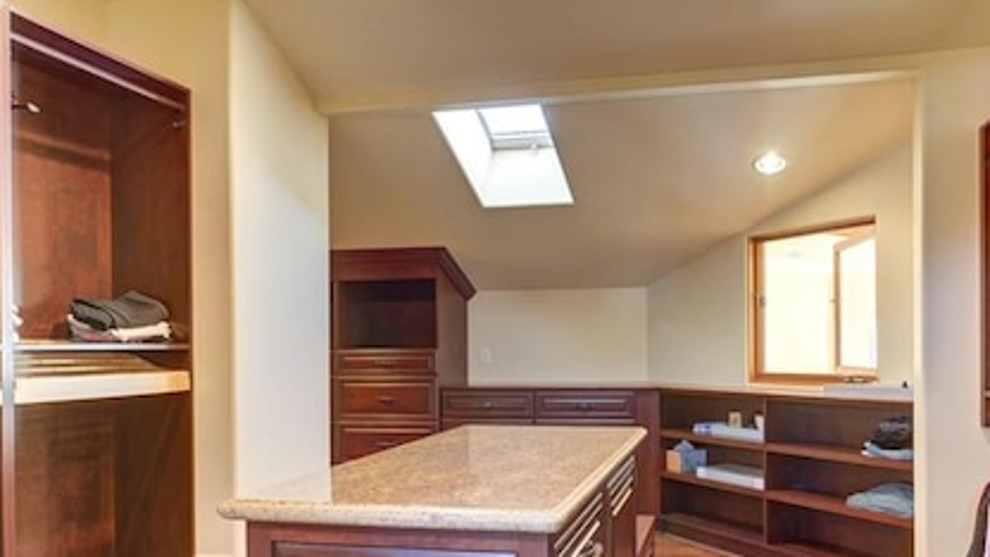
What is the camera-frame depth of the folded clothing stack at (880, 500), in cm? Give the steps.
Opposite edges: (846, 501), (913, 501)
Real span across the view ≈ 32.0 cm
Span in pixels = 913 − 846 = 67 px
Focal length ≈ 690 px
Distance from the camera = focal length × real span ÷ span in pixels = 690 × 32.0 ÷ 67 = 329.6 cm
